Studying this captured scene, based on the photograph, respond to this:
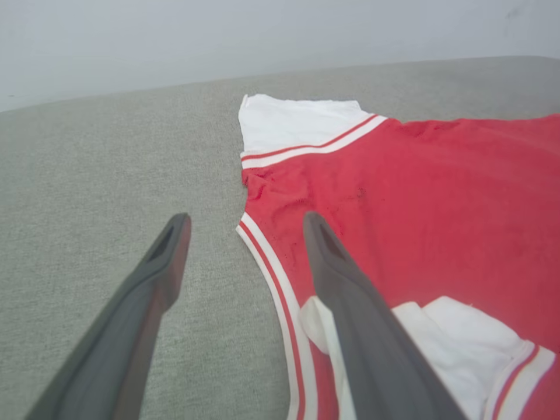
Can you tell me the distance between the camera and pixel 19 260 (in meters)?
0.201

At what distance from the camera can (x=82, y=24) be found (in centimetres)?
45.7

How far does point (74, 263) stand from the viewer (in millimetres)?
201

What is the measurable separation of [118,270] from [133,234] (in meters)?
0.032

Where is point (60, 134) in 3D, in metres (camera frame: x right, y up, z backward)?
(-0.254, 0.088, -0.308)

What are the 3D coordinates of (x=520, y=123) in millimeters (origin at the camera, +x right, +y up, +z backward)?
(268, 96, -328)

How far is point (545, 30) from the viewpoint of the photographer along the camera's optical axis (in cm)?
72.1

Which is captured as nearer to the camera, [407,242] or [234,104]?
[407,242]

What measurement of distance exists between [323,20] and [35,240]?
60.3cm

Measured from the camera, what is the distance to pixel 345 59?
0.633 meters

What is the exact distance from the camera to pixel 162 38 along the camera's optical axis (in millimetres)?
508

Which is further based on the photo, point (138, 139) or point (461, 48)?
point (461, 48)

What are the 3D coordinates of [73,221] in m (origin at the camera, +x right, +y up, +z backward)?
(-0.170, -0.010, -0.225)

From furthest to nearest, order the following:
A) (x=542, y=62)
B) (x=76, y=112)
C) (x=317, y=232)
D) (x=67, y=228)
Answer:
1. (x=542, y=62)
2. (x=76, y=112)
3. (x=67, y=228)
4. (x=317, y=232)

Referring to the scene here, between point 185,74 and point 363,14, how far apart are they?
0.382 meters

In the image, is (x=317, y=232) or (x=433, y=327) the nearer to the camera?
(x=317, y=232)

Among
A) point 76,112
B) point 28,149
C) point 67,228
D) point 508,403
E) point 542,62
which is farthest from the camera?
point 542,62

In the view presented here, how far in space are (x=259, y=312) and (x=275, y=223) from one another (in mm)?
66

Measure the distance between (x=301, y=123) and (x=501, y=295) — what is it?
0.229 m

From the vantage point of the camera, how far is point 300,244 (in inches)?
8.43

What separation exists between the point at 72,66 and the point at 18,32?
93mm

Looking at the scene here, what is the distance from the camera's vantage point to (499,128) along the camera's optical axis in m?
0.317

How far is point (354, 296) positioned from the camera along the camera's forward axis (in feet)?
0.239
